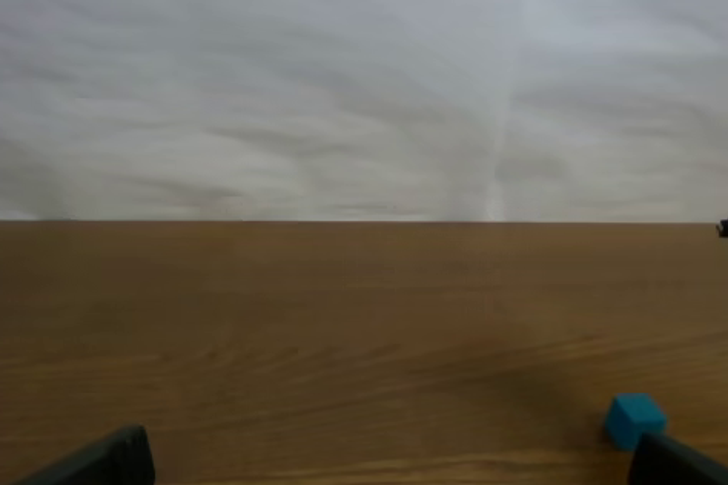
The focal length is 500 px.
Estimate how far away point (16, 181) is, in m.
0.57
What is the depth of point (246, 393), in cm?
36.4
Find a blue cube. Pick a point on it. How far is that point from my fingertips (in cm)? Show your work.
Where the fingertips would meet: pixel (386, 461), depth ≈ 9.6 cm
Blue cube: pixel (636, 416), depth ≈ 33.3 cm
Forward = object depth − fingertip depth = 33.3 − 9.6 = 23.7 cm
Right of the fingertips ≈ 16.9 cm
Down from the fingertips ≈ 5.8 cm
Distance = √(forward² + right² + down²) = √(23.7² + 16.9² + 5.8²) = 29.7 cm
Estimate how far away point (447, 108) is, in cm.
60.4
